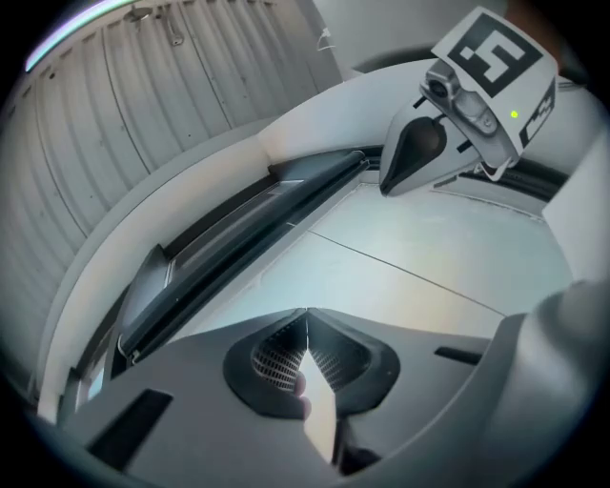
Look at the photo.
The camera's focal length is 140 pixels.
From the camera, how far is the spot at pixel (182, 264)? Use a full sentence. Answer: From where the picture was taken, the spot at pixel (182, 264) is about 62.8 cm away.
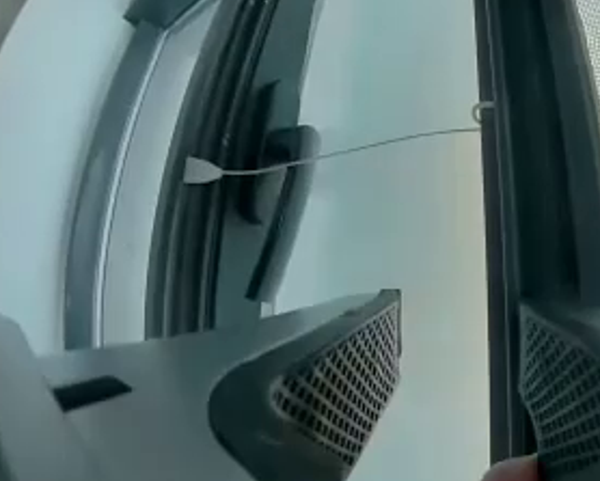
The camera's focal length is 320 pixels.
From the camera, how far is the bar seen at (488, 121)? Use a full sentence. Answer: From where the picture was taken, the bar seen at (488, 121) is about 9.7 cm away.
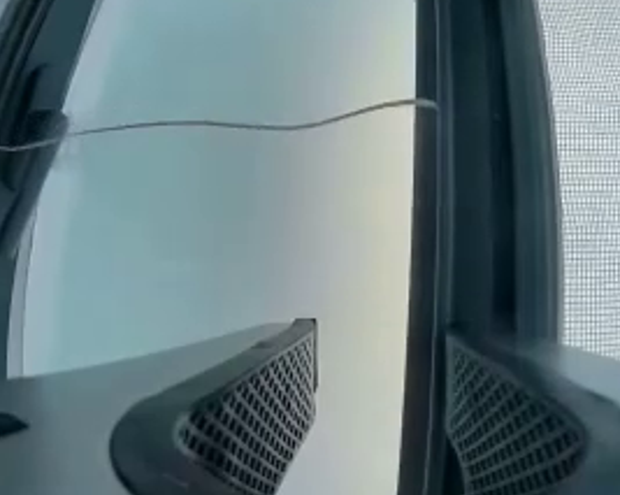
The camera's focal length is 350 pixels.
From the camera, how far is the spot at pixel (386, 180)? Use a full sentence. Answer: From where the picture was taken, the spot at pixel (386, 180) is about 18.7 cm away.
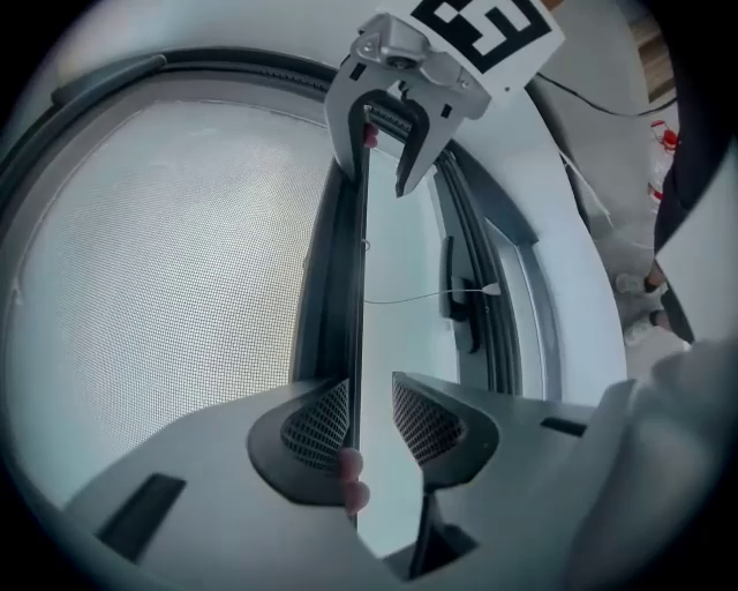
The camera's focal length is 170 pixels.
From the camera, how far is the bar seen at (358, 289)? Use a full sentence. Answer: From where the picture was taken, the bar seen at (358, 289) is about 11.7 cm away.
